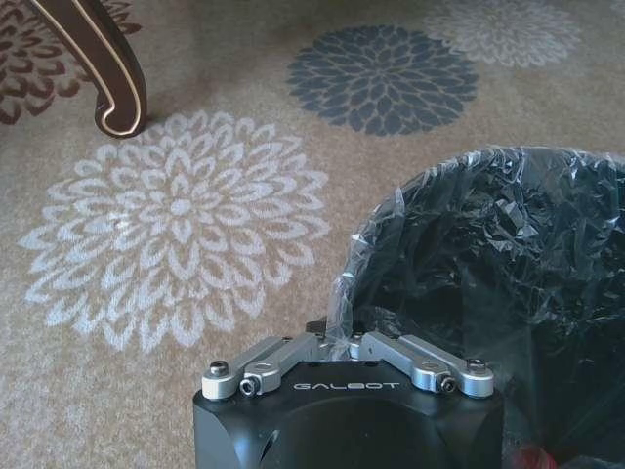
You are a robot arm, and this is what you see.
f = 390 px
Between the surface at (555, 43) and the curved table leg @ (98, 68), the object deeper in the scene is the surface at (555, 43).
The distance from the camera to the surface at (120, 353) is 457mm.
Measured point to point, the surface at (555, 43) and the curved table leg @ (98, 68) are 886mm apart.
The surface at (401, 89) lies at roughly 735mm from the camera.
